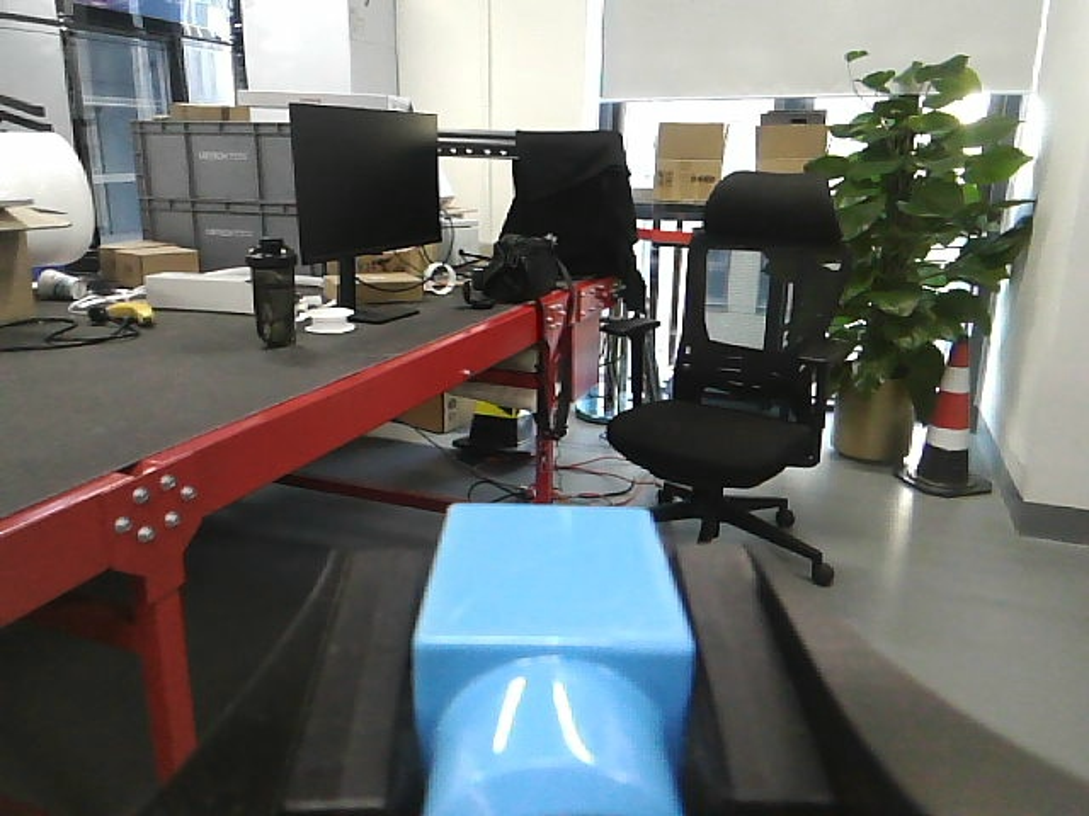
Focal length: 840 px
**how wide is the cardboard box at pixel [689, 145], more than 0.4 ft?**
yes

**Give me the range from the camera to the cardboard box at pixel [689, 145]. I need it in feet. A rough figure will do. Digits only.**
10

